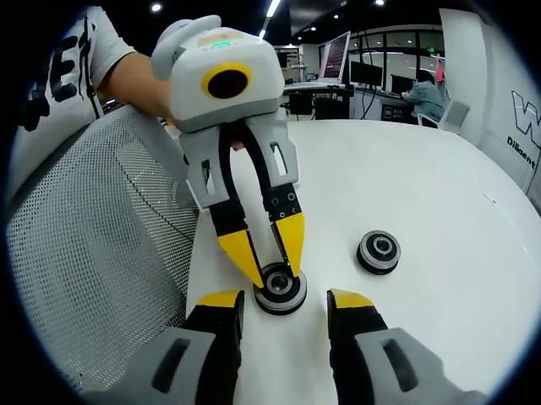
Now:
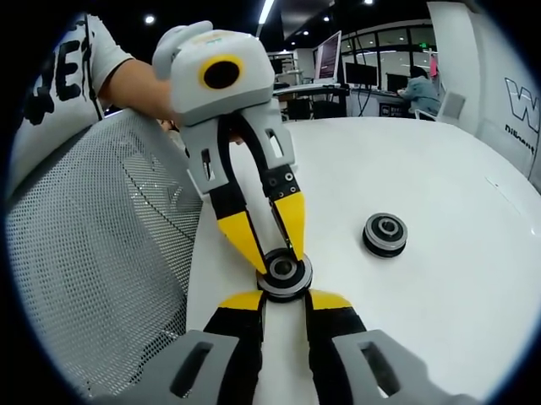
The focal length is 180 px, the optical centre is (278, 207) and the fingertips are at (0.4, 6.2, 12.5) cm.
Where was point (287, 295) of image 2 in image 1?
[283, 309]
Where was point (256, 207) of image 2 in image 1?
[254, 216]
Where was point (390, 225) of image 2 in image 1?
[384, 244]
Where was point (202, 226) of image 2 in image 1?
[200, 233]
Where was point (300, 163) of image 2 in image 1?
[302, 178]
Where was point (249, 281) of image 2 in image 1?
[247, 293]
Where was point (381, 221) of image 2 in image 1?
[376, 239]
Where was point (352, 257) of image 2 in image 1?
[345, 272]
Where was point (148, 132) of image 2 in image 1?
[147, 129]
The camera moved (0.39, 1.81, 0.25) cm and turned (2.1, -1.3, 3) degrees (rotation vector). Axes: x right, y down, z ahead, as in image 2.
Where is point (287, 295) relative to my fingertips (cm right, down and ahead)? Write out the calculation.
Match in image 1: (283, 309)
Lens distortion: too large to triangulate
Depth by eye: about 11.1 cm
Right of the camera: about 0.6 cm
Down from the camera: about 6.0 cm
From the fingertips = (right, down, depth) - fingertips = (0.6, 6.0, 11.1) - (0.4, 6.2, 12.5) = (0.2, -0.2, -1.4) cm
Between the fingers? yes
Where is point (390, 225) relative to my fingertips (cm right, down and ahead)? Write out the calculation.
Match in image 1: (384, 244)
Lens distortion: too large to triangulate
Depth by eye: about 13.6 cm
Right of the camera: about 9.8 cm
Down from the camera: about 1.6 cm
From the fingertips = (right, down, depth) - fingertips = (9.8, 1.6, 13.6) - (0.4, 6.2, 12.5) = (9.4, -4.6, 1.1) cm
Between the fingers? no
